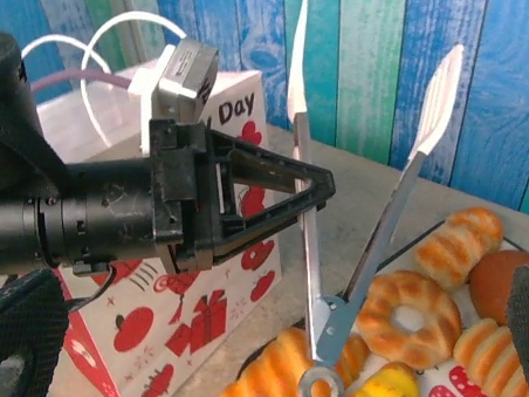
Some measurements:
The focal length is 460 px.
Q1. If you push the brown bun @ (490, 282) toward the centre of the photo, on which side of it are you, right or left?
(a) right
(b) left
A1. a

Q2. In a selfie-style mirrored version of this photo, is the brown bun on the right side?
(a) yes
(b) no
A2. b

